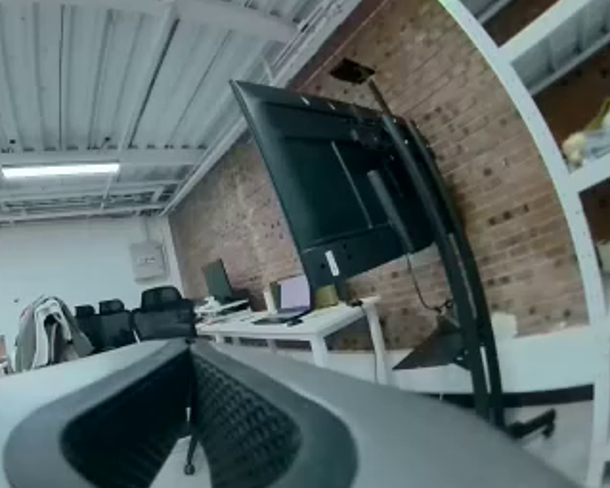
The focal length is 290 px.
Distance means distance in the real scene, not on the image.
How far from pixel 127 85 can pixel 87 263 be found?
296.1cm

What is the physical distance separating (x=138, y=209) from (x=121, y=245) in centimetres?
65.8

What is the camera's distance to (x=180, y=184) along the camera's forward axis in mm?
3900

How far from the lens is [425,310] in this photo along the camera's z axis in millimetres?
1826

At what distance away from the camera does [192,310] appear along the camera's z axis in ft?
7.046

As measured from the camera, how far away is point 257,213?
109.81 inches

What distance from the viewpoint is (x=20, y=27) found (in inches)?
33.87

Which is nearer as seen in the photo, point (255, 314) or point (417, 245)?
point (417, 245)

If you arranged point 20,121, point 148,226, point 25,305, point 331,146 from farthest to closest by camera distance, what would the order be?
point 148,226 → point 25,305 → point 20,121 → point 331,146

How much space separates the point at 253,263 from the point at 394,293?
1.487 meters

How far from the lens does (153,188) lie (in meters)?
3.750

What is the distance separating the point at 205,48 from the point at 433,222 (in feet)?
6.710

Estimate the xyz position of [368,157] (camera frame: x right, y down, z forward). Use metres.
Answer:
(0.239, -0.304, 1.076)

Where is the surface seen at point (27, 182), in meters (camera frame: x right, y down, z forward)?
(-3.327, -0.694, 2.373)

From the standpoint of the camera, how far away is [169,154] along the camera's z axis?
3.090 m

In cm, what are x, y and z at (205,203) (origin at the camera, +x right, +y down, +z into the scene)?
(-122.2, -49.9, 346.4)

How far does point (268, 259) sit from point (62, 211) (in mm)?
3097

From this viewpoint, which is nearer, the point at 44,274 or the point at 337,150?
the point at 337,150

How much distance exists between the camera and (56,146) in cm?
207.3

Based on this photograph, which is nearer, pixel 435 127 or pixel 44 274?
pixel 435 127

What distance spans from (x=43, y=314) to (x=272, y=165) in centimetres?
141.8

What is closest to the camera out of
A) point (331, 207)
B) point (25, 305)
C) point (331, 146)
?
point (331, 207)

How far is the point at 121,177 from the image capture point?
3258 mm
